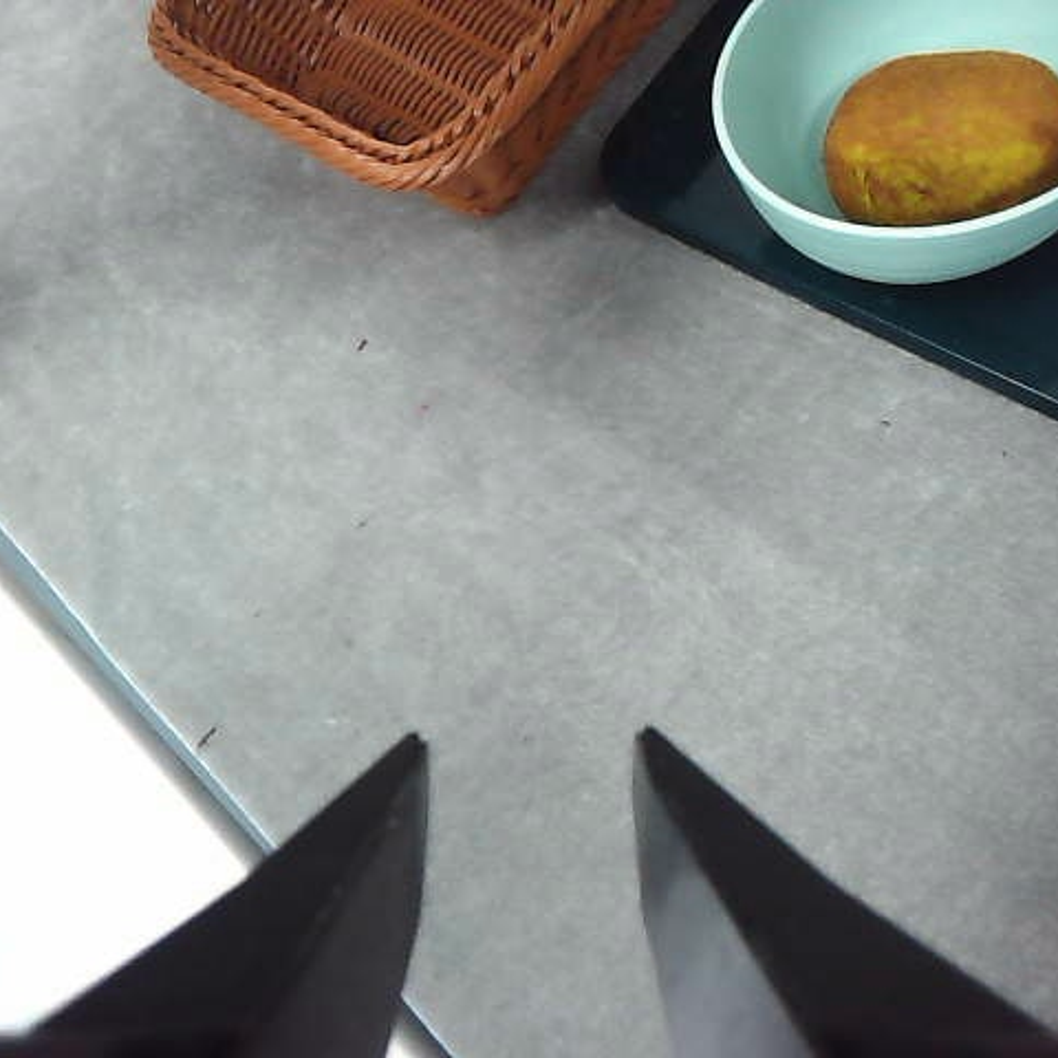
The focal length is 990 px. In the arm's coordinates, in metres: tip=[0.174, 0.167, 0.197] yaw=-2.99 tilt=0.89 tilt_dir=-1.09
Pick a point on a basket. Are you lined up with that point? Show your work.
Basket: pixel (437, 98)
Spot straight below the gripper: (763, 905)
Offset right in the picture ≈ -0.097 m
Offset up in the picture ≈ 0.315 m
Picture right, in the arm's axes = (cos(yaw), sin(yaw)) = (cos(-2.99), sin(-2.99)) = (-0.989, -0.151)
Picture up, in the arm's axes = (-sin(yaw), cos(yaw)) = (0.151, -0.989)
Move = offset right * picture right + offset up * picture up = -0.097 * (-0.989, -0.151) + 0.315 * (0.151, -0.989) = (0.143, -0.297) m
Goal = tip + move = (0.174, 0.167) + (0.143, -0.297) = (0.317, -0.130) m
Distance to move = sqrt(0.143^2 + (-0.297)^2) = 0.330 m
Lined up (within 0.02 m)? 0.330 >= 0.02, so no
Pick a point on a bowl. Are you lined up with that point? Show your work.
Bowl: pixel (796, 54)
Spot straight below the gripper: (763, 905)
Offset right in the picture ≈ 0.045 m
Offset up in the picture ≈ 0.253 m
Picture right, in the arm's axes = (cos(yaw), sin(yaw)) = (cos(-2.99), sin(-2.99)) = (-0.989, -0.151)
Picture up, in the arm's axes = (-sin(yaw), cos(yaw)) = (0.151, -0.989)
Move = offset right * picture right + offset up * picture up = 0.045 * (-0.989, -0.151) + 0.253 * (0.151, -0.989) = (-0.006, -0.257) m
Goal = tip + move = (0.174, 0.167) + (-0.006, -0.257) = (0.168, -0.090) m
Distance to move = sqrt((-0.006)^2 + (-0.257)^2) = 0.257 m
Lined up (within 0.02 m)? 0.257 >= 0.02, so no
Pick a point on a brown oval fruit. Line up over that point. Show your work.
Brown oval fruit: pixel (942, 137)
Spot straight below the gripper: (763, 905)
Offset right in the picture ≈ 0.078 m
Offset up in the picture ≈ 0.195 m
Picture right, in the arm's axes = (cos(yaw), sin(yaw)) = (cos(-2.99), sin(-2.99)) = (-0.989, -0.151)
Picture up, in the arm's axes = (-sin(yaw), cos(yaw)) = (0.151, -0.989)
Move = offset right * picture right + offset up * picture up = 0.078 * (-0.989, -0.151) + 0.195 * (0.151, -0.989) = (-0.048, -0.205) m
Goal = tip + move = (0.174, 0.167) + (-0.048, -0.205) = (0.126, -0.038) m
Distance to move = sqrt((-0.048)^2 + (-0.205)^2) = 0.211 m
Lined up before moving (within 0.02 m)? 0.211 >= 0.02, so no
